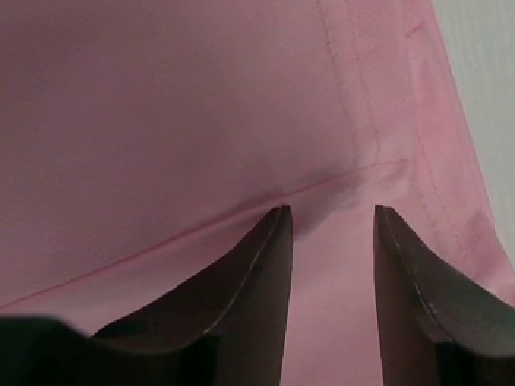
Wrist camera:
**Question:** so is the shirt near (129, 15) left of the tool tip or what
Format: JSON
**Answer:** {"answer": true}

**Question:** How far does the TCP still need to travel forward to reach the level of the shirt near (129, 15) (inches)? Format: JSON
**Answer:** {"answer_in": 1.0}

